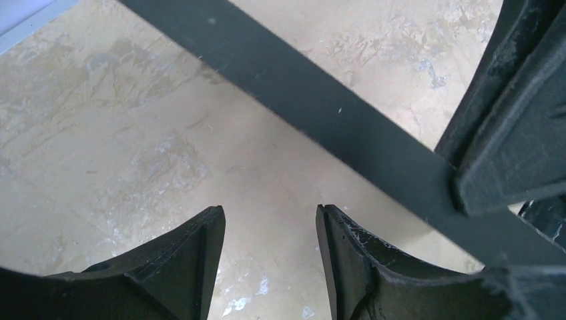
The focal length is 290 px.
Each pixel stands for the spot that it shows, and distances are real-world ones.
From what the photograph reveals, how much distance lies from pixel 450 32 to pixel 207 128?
45.3 centimetres

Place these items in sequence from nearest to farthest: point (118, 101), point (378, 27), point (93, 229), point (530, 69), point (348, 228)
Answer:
point (530, 69) → point (348, 228) → point (93, 229) → point (118, 101) → point (378, 27)

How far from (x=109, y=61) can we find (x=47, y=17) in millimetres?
98

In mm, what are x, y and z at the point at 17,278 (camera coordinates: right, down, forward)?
(-36, 15, 38)

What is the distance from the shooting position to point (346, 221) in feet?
0.377

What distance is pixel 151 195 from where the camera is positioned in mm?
370

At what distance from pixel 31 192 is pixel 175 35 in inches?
15.18

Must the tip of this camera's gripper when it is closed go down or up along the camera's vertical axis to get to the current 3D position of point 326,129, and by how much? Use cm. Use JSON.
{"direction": "up", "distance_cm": 3.6}

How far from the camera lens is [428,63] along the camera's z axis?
483 millimetres

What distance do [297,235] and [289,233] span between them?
0.011 metres

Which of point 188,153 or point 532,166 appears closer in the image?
point 532,166

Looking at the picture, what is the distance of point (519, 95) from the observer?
0.264 ft

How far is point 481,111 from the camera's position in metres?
0.096

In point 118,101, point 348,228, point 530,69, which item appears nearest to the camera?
point 530,69

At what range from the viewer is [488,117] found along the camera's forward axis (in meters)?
0.087

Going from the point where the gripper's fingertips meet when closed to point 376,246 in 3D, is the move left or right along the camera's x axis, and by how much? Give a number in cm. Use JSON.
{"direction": "right", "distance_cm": 3.5}

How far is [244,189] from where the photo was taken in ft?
1.292

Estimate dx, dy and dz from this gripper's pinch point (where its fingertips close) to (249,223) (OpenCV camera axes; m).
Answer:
(-0.044, 0.057, 0.240)

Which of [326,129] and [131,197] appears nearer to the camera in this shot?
[326,129]

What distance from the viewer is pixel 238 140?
401 millimetres

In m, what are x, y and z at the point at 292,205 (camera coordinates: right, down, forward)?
(0.008, 0.059, 0.402)

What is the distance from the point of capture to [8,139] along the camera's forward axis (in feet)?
1.147

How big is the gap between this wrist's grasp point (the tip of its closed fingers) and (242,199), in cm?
25.0

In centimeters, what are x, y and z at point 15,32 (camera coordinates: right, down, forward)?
(-35.2, -16.9, 36.9)

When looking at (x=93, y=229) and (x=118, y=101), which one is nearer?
(x=93, y=229)

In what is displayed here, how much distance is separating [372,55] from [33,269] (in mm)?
547

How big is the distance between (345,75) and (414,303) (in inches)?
17.25
